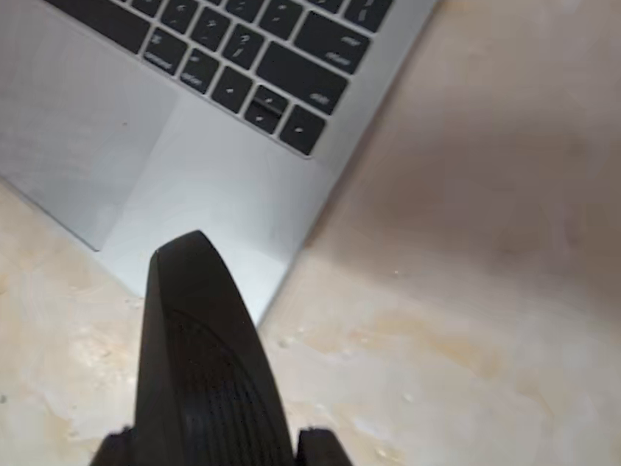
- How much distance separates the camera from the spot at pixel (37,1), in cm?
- Around 23.6 cm.
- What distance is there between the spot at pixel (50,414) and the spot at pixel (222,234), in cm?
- Around 13.1 cm.
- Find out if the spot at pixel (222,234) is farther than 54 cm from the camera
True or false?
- False.
